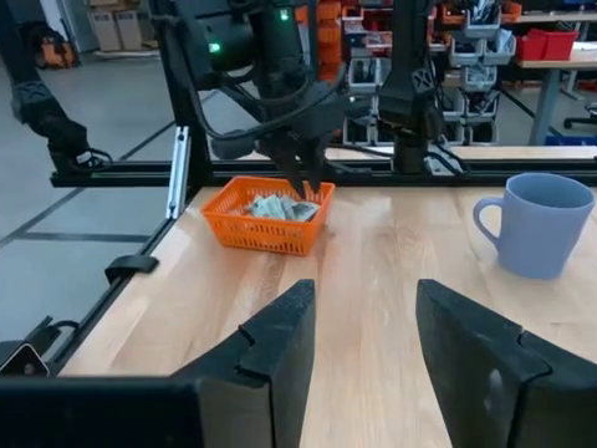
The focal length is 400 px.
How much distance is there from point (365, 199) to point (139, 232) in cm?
190.1

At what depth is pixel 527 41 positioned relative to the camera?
1.860 metres

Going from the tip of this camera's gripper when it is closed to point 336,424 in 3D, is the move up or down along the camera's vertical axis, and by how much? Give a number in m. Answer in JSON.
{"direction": "down", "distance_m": 0.140}

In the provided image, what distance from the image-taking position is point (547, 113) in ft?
7.447

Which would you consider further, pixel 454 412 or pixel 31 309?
pixel 31 309

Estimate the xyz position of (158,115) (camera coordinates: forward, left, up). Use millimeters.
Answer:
(3858, 1301, 1018)

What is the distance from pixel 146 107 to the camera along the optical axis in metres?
4.097

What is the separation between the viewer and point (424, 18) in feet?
1.772

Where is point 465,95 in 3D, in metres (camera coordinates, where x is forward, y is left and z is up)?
(2.065, -0.884, 0.679)

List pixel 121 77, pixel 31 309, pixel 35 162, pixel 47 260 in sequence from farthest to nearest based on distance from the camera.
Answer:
pixel 121 77 → pixel 35 162 → pixel 47 260 → pixel 31 309

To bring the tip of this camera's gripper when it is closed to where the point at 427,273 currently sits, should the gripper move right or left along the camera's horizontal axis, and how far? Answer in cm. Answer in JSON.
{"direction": "right", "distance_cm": 13.4}

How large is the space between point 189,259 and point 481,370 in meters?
0.492

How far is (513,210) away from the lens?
41.5 centimetres

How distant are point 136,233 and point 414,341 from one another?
212.2 cm

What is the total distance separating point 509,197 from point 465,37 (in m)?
1.831

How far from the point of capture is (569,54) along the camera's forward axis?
72.68 inches

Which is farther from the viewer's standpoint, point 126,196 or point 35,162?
point 35,162

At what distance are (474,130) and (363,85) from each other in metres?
0.662

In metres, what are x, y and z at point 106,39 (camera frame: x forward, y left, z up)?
(5.953, 2.747, 2.652)

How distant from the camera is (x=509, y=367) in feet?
0.195

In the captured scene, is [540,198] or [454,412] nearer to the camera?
[454,412]

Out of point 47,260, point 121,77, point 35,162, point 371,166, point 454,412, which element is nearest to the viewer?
point 454,412

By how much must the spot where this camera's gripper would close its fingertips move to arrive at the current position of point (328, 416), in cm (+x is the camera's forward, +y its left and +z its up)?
(21.4, -0.7, -13.6)

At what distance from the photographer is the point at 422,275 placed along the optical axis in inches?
18.15

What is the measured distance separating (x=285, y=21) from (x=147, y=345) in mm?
345

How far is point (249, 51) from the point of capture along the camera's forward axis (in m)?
0.389

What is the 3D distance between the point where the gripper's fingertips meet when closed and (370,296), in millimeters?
343
